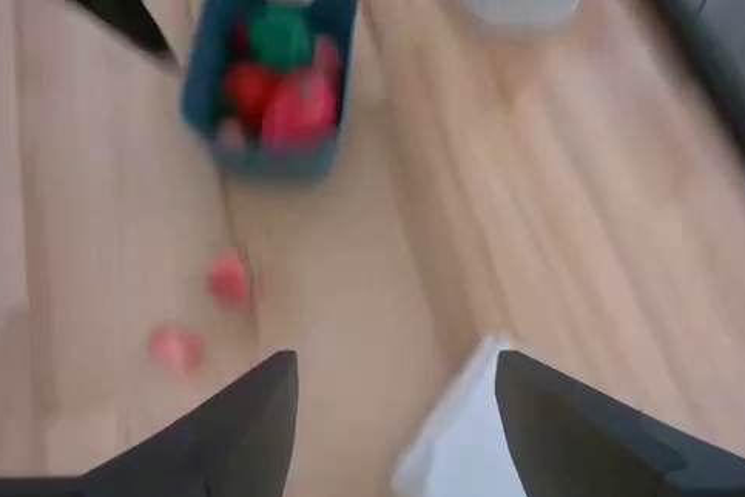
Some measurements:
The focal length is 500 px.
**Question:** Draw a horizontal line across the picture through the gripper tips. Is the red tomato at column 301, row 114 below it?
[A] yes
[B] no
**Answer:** B

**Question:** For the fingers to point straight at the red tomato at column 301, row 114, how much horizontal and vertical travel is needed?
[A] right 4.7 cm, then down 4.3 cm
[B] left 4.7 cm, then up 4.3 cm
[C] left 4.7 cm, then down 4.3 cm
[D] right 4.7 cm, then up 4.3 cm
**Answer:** B

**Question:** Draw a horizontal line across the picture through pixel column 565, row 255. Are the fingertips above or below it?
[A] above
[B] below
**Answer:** B

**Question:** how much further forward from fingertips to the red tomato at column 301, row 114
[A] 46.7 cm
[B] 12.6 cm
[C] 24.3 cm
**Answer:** C

